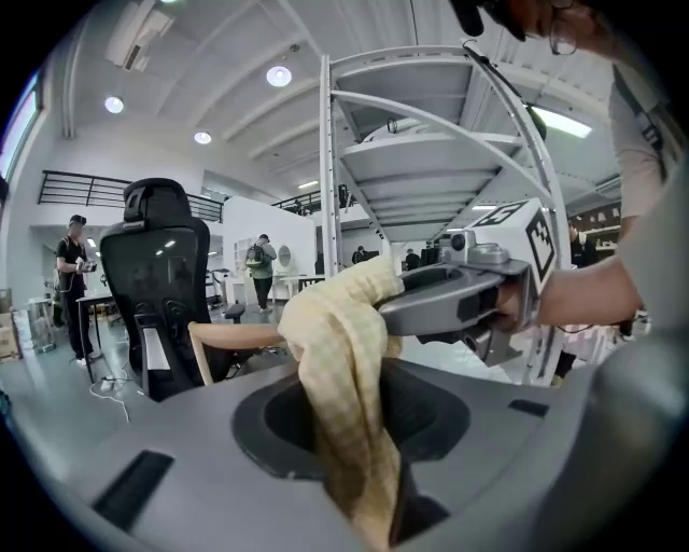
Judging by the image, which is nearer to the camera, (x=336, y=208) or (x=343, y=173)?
(x=336, y=208)

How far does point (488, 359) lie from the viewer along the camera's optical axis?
0.11 meters

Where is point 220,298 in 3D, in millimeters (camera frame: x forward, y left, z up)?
(4307, 3910, -695)

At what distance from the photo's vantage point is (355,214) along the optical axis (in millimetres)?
4740

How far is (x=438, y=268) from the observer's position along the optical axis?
15.8 cm

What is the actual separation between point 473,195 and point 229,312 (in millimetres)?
1365

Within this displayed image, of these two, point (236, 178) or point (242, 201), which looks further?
point (236, 178)

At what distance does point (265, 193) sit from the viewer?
677.7 cm

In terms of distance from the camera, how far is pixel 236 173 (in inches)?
202.49

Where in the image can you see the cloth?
(346, 367)

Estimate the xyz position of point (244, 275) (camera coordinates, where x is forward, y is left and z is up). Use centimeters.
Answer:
(433.4, 296.4, 1.1)

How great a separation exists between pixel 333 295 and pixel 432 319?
6.8 centimetres

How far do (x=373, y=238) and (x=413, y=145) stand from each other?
5.13m

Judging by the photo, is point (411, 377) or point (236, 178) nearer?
point (411, 377)

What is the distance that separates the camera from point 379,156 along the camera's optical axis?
1.401 ft

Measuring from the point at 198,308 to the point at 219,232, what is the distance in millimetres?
6156

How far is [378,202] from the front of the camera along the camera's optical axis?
812mm

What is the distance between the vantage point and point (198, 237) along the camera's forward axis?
42.7cm
